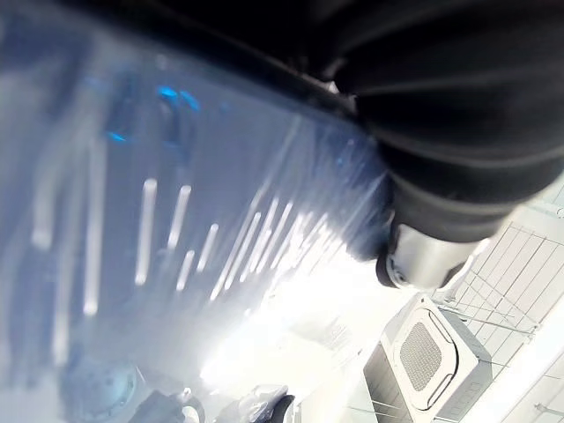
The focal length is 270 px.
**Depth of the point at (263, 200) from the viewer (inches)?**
2.6in

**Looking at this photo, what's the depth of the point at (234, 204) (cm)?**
6.4cm

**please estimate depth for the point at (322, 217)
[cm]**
8.0cm

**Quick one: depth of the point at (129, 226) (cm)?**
5.6cm

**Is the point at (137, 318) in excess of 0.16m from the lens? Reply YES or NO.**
NO

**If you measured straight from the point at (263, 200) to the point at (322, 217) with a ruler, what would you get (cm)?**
2.1cm

